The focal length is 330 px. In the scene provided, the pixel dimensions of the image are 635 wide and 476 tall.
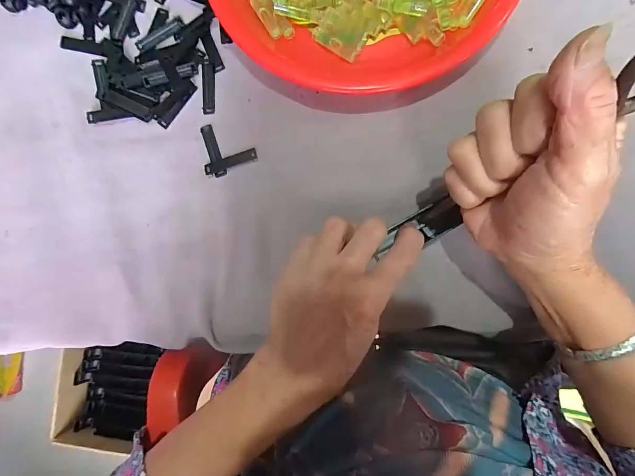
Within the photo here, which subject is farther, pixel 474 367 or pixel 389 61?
pixel 474 367

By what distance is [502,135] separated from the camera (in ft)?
0.546

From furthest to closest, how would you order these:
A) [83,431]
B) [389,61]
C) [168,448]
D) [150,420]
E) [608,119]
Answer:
1. [83,431]
2. [150,420]
3. [389,61]
4. [168,448]
5. [608,119]

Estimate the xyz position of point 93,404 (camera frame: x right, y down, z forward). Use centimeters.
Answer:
(-47.8, 35.5, 70.1)

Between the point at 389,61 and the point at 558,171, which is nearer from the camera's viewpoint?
the point at 558,171

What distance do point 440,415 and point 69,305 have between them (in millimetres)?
328

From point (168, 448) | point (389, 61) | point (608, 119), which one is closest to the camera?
point (608, 119)

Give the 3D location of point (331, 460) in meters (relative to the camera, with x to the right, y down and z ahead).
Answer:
(0.011, 0.173, 0.251)

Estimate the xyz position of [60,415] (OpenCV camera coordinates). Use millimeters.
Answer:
(-507, 351, 649)

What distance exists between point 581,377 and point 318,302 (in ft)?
0.605

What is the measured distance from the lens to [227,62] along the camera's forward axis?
29.0 cm

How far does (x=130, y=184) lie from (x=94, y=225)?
48 mm

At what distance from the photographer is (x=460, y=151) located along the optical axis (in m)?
0.186

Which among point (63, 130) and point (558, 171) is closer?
point (558, 171)

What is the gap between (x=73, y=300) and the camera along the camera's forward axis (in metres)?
0.291

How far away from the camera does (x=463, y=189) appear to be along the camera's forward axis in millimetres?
196

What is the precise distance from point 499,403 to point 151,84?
41.1cm

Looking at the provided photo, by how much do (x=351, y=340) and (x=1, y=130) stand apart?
0.360 m

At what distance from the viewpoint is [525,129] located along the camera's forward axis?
15.5cm

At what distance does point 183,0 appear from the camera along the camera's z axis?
29.7 centimetres

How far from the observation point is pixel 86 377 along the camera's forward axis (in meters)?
0.685

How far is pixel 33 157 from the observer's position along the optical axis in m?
0.299

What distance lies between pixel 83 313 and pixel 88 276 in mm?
33
